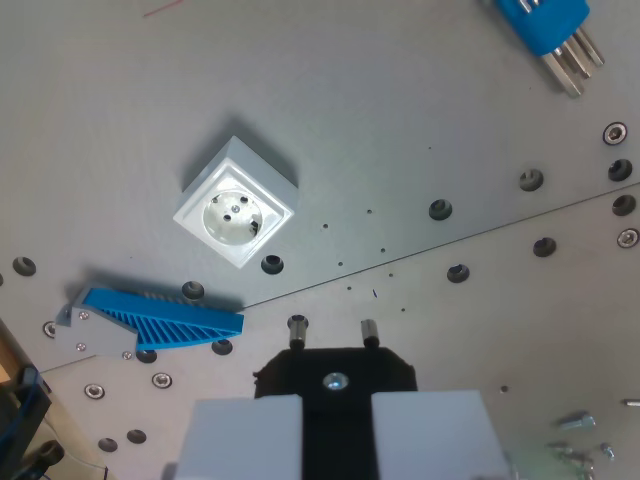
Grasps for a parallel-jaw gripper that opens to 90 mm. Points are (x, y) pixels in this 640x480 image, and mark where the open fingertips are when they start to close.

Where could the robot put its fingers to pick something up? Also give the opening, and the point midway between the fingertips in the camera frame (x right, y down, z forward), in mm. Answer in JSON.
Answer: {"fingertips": [[191, 162], [279, 233]], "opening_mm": 81, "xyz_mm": [-57, -42, 439]}

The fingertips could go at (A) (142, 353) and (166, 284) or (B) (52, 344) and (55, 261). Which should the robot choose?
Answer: A

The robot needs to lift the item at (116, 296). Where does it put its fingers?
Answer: [[148, 358], [156, 277]]

